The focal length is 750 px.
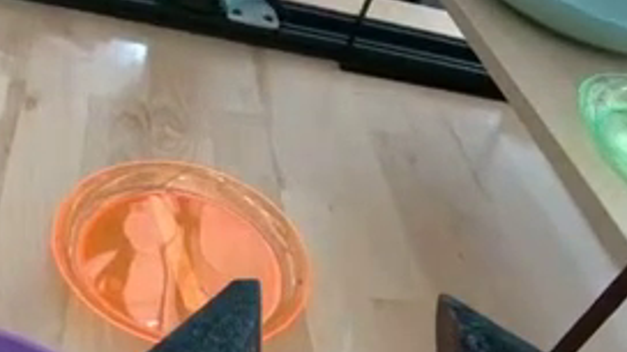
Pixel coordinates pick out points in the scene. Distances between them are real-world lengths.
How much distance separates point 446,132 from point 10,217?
39.2cm

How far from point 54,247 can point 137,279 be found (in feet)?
0.165

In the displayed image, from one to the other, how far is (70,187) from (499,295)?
0.295 meters

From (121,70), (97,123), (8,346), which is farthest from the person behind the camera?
(121,70)

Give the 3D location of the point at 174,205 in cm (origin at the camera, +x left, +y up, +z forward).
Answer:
(9.0, -1.9, 47.6)

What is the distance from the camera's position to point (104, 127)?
0.520 meters

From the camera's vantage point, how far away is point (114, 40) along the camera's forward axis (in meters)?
0.614

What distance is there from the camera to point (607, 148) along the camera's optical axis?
405 mm

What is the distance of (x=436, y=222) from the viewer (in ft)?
1.847

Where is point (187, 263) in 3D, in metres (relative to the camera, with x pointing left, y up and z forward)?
(0.076, -0.053, 0.444)

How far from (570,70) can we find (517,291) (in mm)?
155

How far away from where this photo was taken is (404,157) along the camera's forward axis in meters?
0.621

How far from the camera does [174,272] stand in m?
0.433

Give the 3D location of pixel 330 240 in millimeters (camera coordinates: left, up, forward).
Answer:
(-11, -44, 505)

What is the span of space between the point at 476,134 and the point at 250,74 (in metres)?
0.213

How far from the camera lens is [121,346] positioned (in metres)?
0.382

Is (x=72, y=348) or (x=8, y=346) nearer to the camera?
(x=8, y=346)

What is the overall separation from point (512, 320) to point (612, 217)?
0.164 m

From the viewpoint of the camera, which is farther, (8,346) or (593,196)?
(593,196)

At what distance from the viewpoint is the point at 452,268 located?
0.527m

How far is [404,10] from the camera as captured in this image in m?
0.845

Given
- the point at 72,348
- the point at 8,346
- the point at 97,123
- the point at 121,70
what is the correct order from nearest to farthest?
the point at 8,346
the point at 72,348
the point at 97,123
the point at 121,70
